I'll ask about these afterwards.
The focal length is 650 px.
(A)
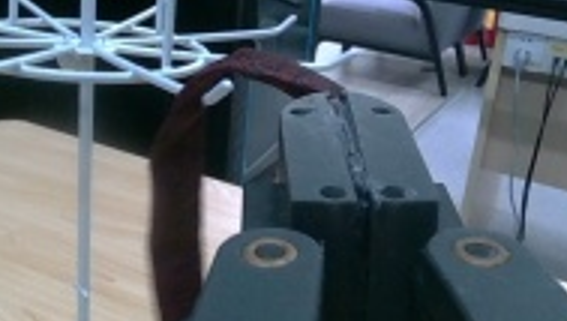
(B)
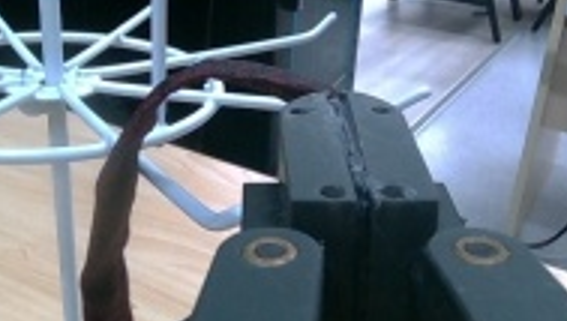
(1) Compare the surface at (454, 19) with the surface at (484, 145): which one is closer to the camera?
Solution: the surface at (484, 145)
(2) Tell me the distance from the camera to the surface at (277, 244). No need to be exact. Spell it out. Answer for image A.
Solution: seventy-five millimetres
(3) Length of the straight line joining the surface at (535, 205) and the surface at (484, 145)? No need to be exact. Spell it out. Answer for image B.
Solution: four hundred sixteen millimetres
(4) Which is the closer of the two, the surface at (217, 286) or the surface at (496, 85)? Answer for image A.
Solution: the surface at (217, 286)
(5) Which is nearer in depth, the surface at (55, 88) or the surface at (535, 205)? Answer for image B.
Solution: the surface at (55, 88)
